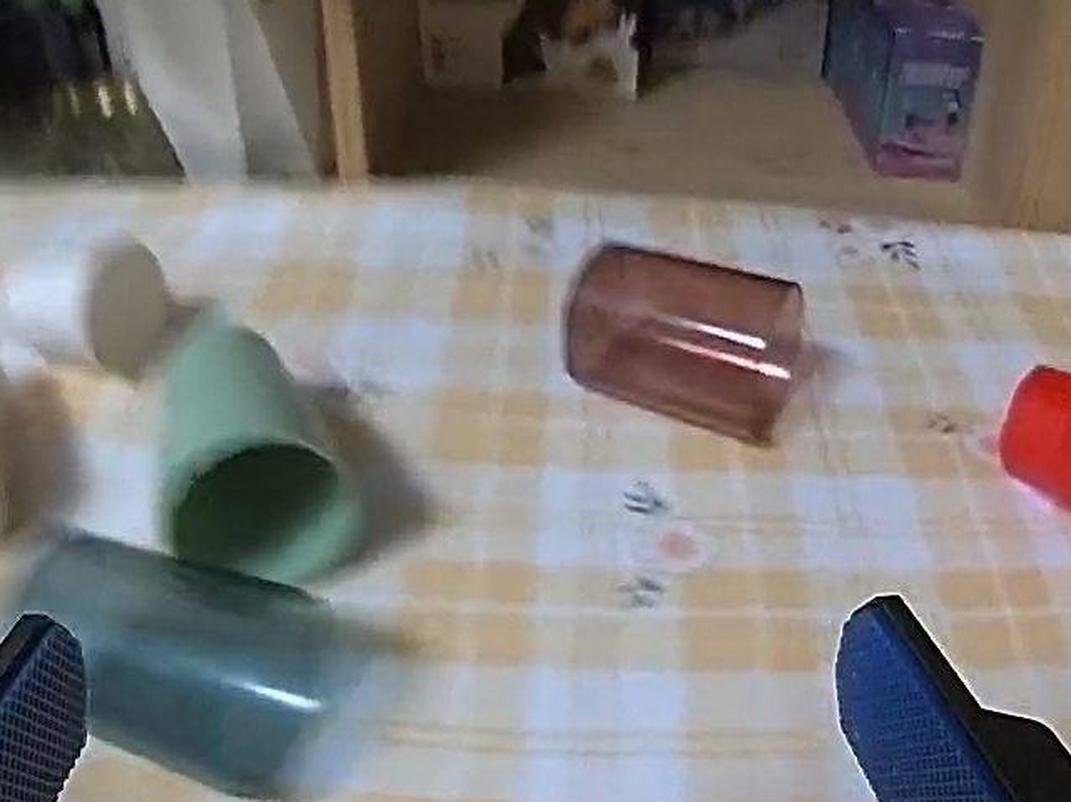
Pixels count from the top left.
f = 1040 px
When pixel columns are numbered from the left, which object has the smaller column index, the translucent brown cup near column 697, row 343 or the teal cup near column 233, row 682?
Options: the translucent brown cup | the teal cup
the teal cup
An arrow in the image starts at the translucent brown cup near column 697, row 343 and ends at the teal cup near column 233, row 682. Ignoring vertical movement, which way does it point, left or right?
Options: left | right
left
